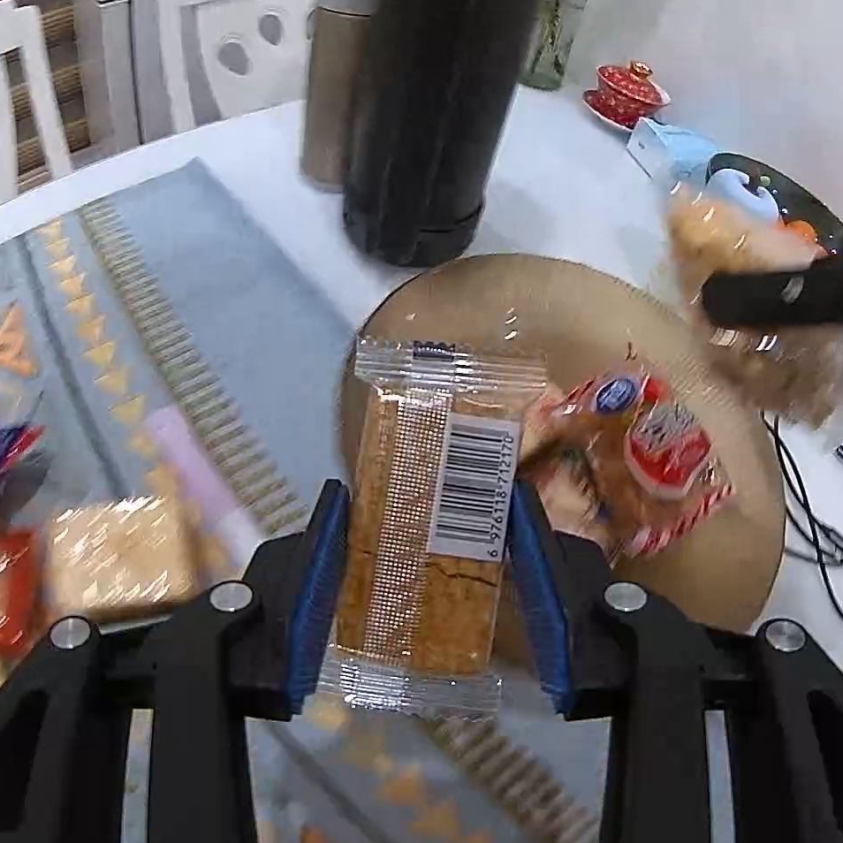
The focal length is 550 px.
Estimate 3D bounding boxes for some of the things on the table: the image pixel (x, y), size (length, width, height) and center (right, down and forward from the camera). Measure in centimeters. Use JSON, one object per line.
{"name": "red wrapped snack", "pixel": [654, 472], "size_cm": [10.0, 7.6, 7.8], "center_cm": [11.3, 3.6, 30.1]}

